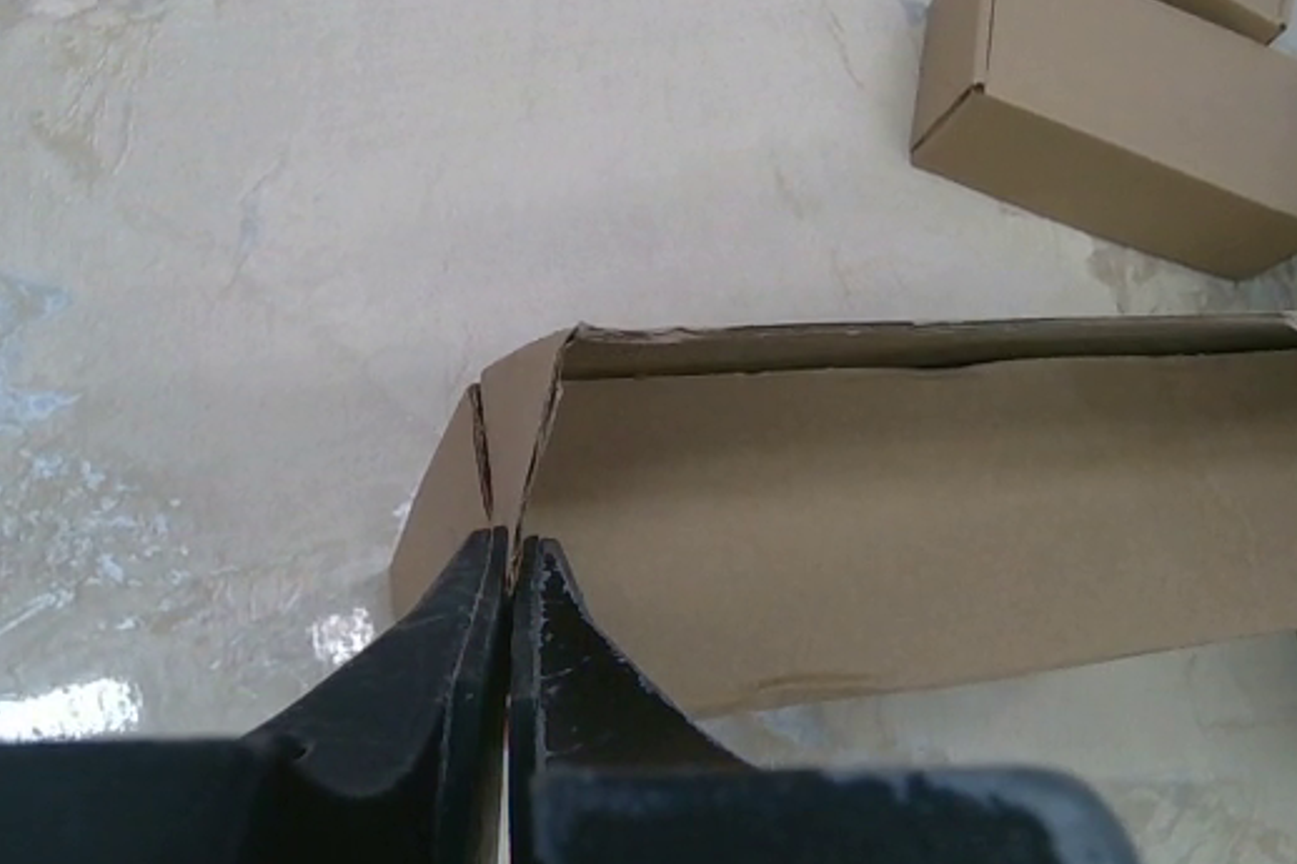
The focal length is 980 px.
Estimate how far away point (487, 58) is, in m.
0.406
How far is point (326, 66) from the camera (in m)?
0.386
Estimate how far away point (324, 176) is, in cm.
37.1
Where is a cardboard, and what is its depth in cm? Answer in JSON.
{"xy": [1080, 101], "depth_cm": 40.8}
